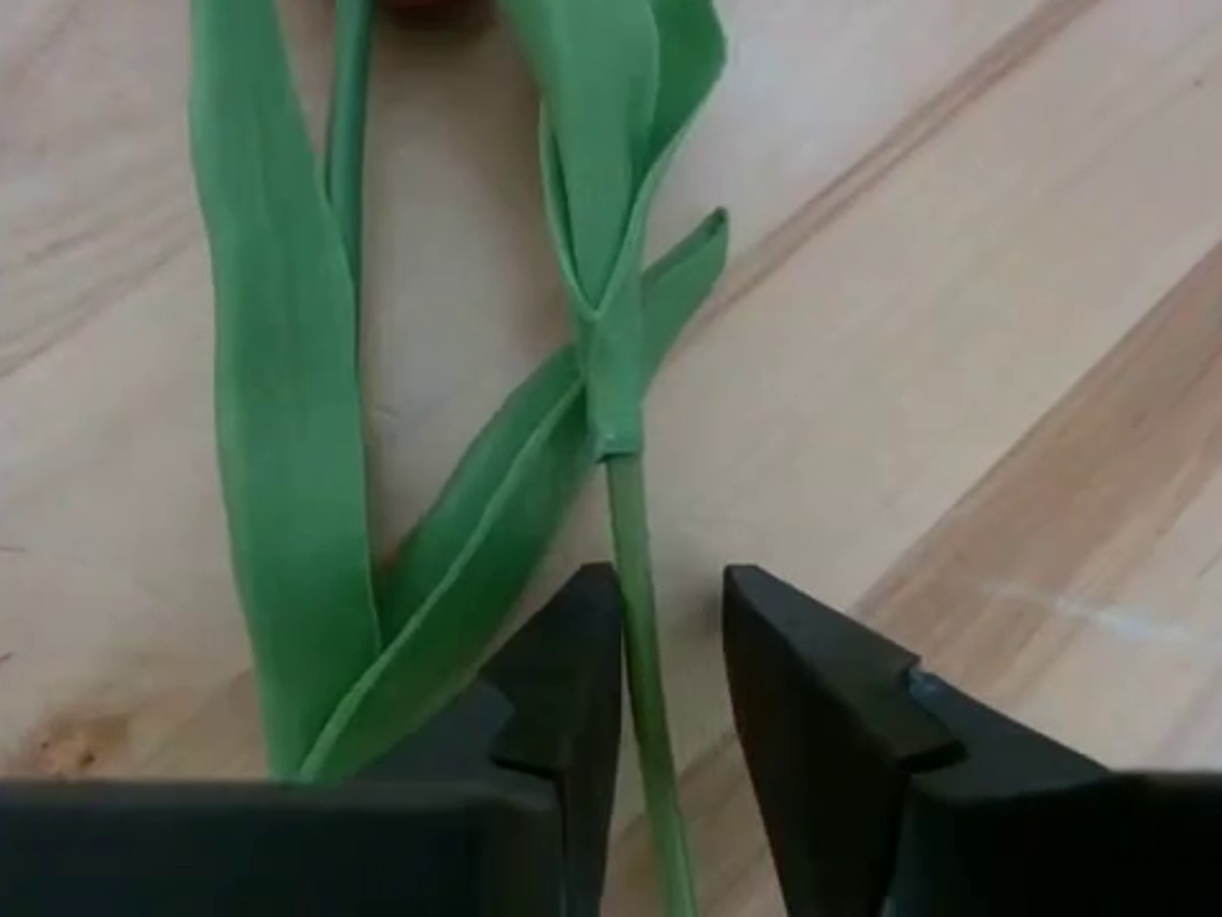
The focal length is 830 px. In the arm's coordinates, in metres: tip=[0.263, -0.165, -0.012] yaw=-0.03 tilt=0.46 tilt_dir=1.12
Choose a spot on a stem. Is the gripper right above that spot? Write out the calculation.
Stem: pixel (627, 500)
Where the gripper would land: (661, 609)
Gap right in the image ≈ -0.007 m
Gap up in the image ≈ 0.014 m
Image right, in the arm's axes = (cos(yaw), sin(yaw)) = (cos(-0.03), sin(-0.03)) = (1.000, -0.030)
Image up, in the arm's axes = (-sin(yaw), cos(yaw)) = (0.030, 1.000)
Move = gap right * image right + gap up * image up = -0.007 * (1.000, -0.030) + 0.014 * (0.030, 1.000) = (-0.007, 0.014) m
Goal = tip + move = (0.263, -0.165) + (-0.007, 0.014) = (0.256, -0.151) m
Length of the move = sqrt((-0.007)^2 + 0.014^2) = 0.016 m
Lined up (within 0.02 m)? 0.016 < 0.02, so yes
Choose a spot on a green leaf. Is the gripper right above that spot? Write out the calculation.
Green leaf: pixel (283, 289)
Where the gripper would land: (661, 609)
Gap right in the image ≈ -0.047 m
Gap up in the image ≈ 0.037 m
Image right, in the arm's axes = (cos(yaw), sin(yaw)) = (cos(-0.03), sin(-0.03)) = (1.000, -0.030)
Image up, in the arm's axes = (-sin(yaw), cos(yaw)) = (0.030, 1.000)
Move = gap right * image right + gap up * image up = -0.047 * (1.000, -0.030) + 0.037 * (0.030, 1.000) = (-0.046, 0.038) m
Goal = tip + move = (0.263, -0.165) + (-0.046, 0.038) = (0.217, -0.127) m
Length of the move = sqrt((-0.046)^2 + 0.038^2) = 0.060 m
Lined up (within 0.02 m)? 0.060 >= 0.02, so no
